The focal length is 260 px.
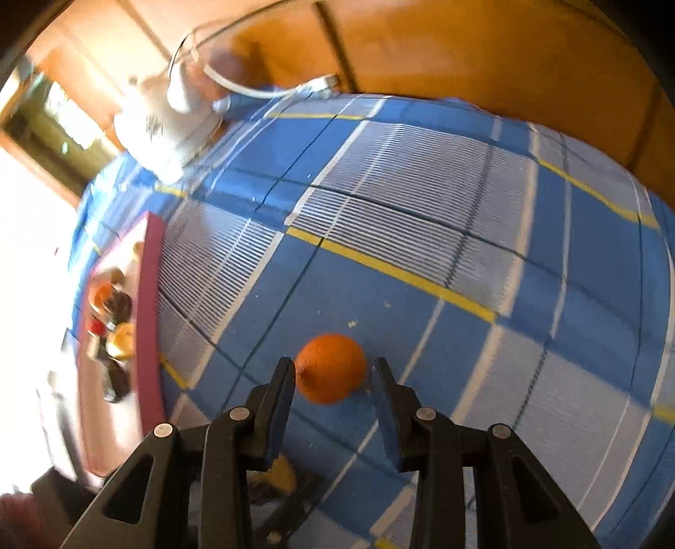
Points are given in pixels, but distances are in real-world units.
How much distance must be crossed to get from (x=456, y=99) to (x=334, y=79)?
0.537ft

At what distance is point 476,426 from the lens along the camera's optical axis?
114 mm

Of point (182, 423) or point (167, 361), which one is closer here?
point (182, 423)

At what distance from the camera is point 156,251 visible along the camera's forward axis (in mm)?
242

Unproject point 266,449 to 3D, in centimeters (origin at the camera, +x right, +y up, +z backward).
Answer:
(-1.9, -4.6, -6.5)

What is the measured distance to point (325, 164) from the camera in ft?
0.715

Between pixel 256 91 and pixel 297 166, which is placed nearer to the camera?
pixel 297 166

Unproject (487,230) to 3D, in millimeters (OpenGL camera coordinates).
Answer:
(106, 44, -151)

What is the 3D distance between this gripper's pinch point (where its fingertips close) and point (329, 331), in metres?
0.036

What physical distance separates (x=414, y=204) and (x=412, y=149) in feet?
0.216

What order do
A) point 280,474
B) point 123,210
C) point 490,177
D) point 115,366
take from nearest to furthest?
point 280,474 → point 490,177 → point 115,366 → point 123,210

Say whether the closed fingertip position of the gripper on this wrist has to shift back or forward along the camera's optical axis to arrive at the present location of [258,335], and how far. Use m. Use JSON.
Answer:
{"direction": "forward", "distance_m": 0.047}

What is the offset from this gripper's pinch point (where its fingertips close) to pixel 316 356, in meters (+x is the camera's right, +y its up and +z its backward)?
(-0.008, 0.008, 0.010)

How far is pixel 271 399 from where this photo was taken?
3.33 inches

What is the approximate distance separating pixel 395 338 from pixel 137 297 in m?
0.224

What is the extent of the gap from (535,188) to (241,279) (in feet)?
0.822

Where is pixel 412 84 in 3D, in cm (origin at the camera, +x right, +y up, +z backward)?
(9.8, 25.7, -22.9)

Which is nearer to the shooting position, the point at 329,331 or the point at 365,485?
the point at 365,485

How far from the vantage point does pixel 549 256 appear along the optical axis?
129 mm

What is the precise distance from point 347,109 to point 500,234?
0.223 meters

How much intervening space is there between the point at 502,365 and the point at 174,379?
242 mm

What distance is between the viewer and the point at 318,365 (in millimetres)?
117

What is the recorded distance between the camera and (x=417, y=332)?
0.477ft

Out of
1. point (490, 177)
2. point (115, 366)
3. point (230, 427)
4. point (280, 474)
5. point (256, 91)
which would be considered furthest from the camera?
point (256, 91)

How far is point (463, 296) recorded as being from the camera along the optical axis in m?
0.143

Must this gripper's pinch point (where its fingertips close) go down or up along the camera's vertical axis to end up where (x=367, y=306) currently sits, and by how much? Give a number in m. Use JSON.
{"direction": "up", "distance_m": 0.029}

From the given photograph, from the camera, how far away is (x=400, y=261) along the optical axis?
164 mm
